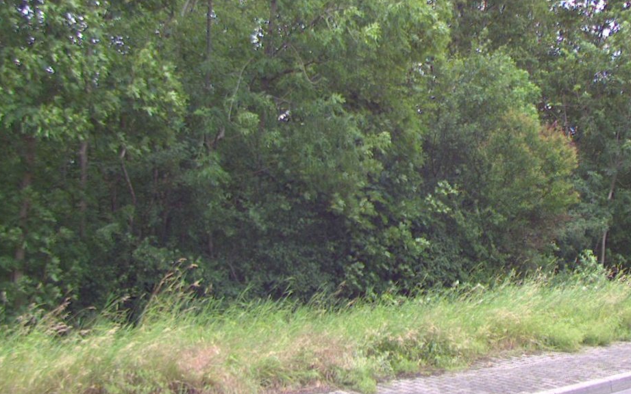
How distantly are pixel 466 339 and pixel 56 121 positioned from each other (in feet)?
18.9

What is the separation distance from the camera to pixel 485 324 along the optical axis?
788cm

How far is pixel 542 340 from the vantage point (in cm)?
839

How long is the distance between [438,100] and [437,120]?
1.89 ft

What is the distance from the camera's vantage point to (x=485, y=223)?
50.7 ft

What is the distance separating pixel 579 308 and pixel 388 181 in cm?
552

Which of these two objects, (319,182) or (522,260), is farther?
(522,260)

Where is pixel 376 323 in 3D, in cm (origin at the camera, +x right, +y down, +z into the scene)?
(71, 140, 770)

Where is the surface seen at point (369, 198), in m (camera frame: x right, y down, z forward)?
(1.06, 0.04, 13.07)

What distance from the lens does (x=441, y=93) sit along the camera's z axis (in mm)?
15737

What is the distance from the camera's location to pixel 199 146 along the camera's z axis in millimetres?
13382

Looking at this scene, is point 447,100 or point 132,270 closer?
point 132,270

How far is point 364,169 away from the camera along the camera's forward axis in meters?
13.6

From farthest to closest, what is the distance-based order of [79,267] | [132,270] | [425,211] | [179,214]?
1. [425,211]
2. [179,214]
3. [132,270]
4. [79,267]

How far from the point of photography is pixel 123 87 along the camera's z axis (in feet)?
32.4

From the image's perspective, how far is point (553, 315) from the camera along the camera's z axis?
338 inches

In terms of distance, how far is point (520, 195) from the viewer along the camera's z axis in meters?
14.8

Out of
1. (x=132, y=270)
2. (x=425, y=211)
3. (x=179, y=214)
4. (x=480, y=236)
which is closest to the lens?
(x=132, y=270)

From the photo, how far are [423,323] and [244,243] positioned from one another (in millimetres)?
5800

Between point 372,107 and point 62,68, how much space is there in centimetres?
558

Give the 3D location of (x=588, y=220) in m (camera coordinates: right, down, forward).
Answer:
(7.69, 0.64, 18.80)

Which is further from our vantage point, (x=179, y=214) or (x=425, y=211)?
(x=425, y=211)

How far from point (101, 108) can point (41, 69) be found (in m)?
0.91
